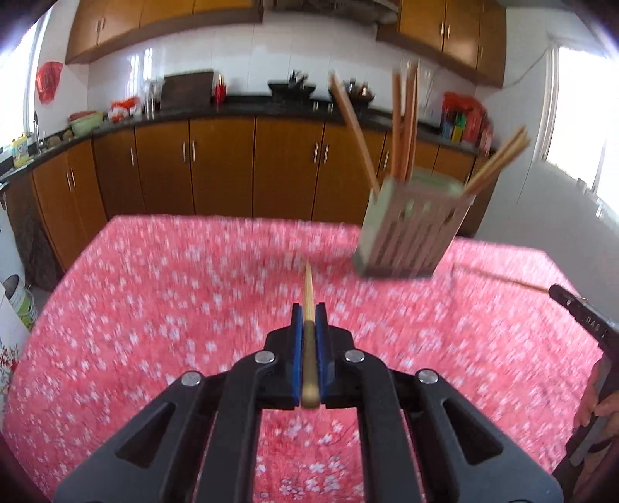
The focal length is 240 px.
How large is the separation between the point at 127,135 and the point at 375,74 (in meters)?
1.829

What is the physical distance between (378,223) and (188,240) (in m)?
0.277

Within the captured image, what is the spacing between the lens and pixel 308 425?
0.160m

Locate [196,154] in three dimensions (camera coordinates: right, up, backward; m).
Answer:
(-0.643, 0.559, -1.171)

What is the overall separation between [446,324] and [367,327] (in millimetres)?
116

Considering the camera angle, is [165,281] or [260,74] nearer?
[165,281]

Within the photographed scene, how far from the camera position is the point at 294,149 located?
1.252 metres

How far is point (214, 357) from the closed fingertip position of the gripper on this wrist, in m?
0.131

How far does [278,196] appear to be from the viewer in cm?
141.9

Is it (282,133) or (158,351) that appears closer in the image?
(158,351)

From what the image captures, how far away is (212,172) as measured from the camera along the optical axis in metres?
1.257

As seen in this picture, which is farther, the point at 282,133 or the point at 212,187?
the point at 212,187

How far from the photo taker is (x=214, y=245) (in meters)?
0.336

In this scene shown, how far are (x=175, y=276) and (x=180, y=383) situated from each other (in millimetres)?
252

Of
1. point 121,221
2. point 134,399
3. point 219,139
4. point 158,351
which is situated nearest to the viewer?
point 134,399

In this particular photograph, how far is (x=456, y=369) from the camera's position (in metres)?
0.209

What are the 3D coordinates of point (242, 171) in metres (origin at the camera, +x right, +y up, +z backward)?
(-0.381, 0.467, -1.286)

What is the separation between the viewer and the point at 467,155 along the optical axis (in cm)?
134.5

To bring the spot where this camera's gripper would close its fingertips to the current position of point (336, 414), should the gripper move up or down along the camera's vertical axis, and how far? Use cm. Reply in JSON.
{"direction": "down", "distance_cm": 10.5}

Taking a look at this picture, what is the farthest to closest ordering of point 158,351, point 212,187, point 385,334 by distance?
point 212,187 → point 385,334 → point 158,351

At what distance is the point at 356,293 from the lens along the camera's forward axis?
0.298 meters

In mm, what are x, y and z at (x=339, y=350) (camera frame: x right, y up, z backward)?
(12, -38, -86)

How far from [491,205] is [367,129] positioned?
52.91 inches

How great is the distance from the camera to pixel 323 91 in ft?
4.955

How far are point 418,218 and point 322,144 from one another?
114.2 cm

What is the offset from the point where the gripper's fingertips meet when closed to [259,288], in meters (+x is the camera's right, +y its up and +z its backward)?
(-0.060, -0.009, -0.152)

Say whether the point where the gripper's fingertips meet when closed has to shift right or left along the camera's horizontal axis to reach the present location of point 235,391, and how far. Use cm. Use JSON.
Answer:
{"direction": "left", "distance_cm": 2.2}
